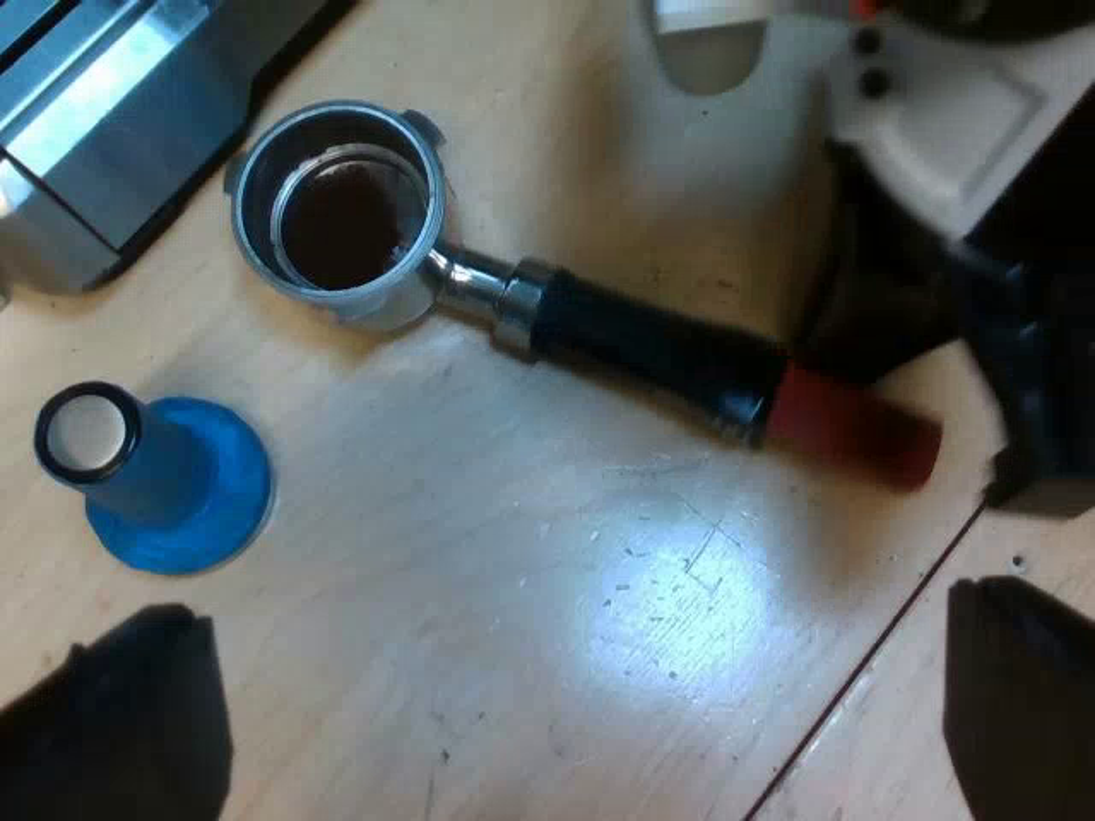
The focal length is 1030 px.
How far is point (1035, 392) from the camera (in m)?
0.196
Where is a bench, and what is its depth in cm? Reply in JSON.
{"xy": [565, 582], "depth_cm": 30.0}
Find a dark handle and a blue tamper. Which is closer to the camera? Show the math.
Dark handle: pixel (651, 342), depth ≈ 29.3 cm
Blue tamper: pixel (163, 479), depth ≈ 25.6 cm
Depths: 25.6 < 29.3
Closer: blue tamper
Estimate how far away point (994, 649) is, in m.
0.108
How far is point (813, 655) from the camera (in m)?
0.296
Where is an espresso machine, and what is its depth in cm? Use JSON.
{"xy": [120, 120], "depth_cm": 28.1}
